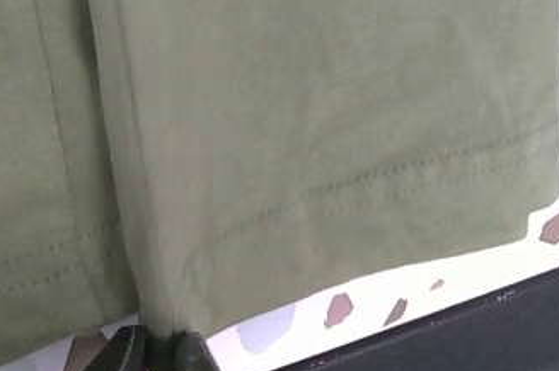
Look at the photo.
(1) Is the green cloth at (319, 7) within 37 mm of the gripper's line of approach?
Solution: no
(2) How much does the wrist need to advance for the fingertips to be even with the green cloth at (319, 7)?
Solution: 5.4 cm
